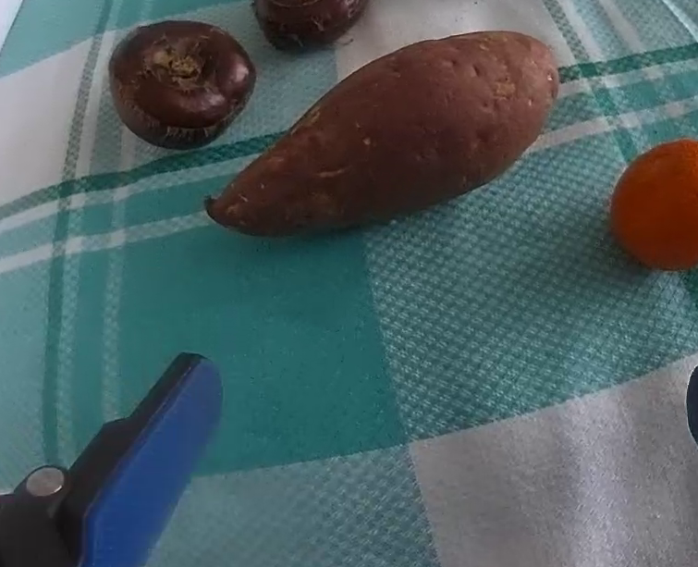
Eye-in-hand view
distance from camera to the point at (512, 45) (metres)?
about 0.127 m
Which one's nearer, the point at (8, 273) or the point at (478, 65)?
the point at (478, 65)
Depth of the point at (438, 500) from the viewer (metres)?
about 0.120 m
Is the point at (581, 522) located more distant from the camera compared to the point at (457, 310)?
no
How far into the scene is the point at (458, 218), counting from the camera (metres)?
about 0.147 m
